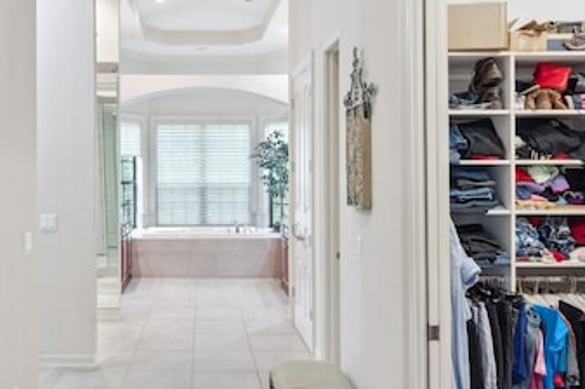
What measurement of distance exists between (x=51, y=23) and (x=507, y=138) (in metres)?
3.08

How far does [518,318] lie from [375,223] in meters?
0.93

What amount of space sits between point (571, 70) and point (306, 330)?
265 cm

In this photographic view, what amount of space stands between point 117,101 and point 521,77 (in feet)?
11.9

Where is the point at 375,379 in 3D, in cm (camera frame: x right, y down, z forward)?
(33, 77, 245)

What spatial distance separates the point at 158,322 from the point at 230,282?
6.70 feet

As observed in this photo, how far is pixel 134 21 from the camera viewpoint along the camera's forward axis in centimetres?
640

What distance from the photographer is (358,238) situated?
105 inches

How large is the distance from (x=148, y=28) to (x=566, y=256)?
19.2 ft

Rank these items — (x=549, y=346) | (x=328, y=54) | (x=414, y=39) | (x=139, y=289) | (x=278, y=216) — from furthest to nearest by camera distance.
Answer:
(x=278, y=216), (x=139, y=289), (x=328, y=54), (x=549, y=346), (x=414, y=39)

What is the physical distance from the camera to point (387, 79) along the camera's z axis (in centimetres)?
222

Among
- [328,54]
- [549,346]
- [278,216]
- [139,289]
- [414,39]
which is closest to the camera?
[414,39]

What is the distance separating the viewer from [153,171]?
362 inches

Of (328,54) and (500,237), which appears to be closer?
(500,237)

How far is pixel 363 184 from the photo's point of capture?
2.48 metres

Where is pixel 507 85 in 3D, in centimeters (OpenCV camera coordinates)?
(106, -56, 299)

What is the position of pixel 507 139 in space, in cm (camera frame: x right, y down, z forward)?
(106, -29, 301)

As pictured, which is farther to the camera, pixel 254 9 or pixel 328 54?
pixel 254 9

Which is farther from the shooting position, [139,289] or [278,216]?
[278,216]

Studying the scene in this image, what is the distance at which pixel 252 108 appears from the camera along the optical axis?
9.43 meters

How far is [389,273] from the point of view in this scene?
2.22 meters

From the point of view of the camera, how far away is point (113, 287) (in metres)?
5.25

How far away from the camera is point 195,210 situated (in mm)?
9423
